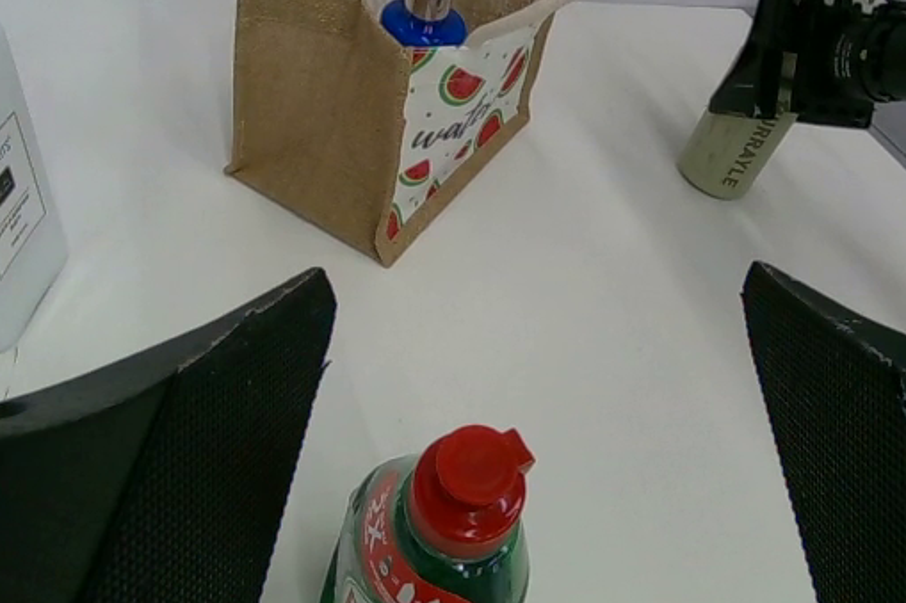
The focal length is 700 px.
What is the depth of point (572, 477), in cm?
39.2
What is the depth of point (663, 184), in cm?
61.0
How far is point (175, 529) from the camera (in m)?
0.087
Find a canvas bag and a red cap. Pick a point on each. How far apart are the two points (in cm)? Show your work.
Canvas bag: at (364, 132), depth ≈ 42.0 cm
Red cap: at (470, 490), depth ≈ 17.0 cm
Difference across the image ≈ 14.5 cm
Depth difference = 42.0 − 17.0 = 25.0 cm
Total distance = √(difference across the image² + depth difference²) = √(14.5² + 25.0²) = 28.9 cm
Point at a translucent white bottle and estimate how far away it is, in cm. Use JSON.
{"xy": [15, 223], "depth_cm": 33.6}
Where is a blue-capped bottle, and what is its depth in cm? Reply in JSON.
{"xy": [422, 18], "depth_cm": 43.4}
